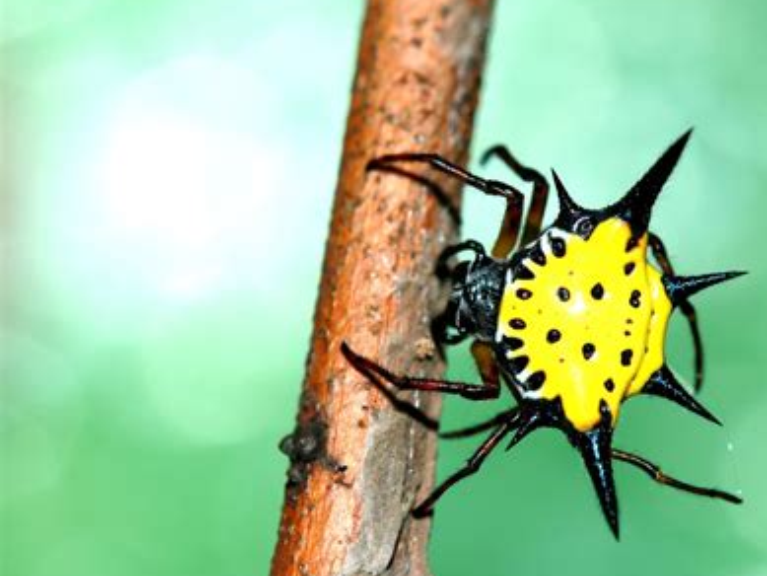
I'd like to know the width of the spiny orb weaver spider seen at column 562, row 320. [centimetres] 1.3
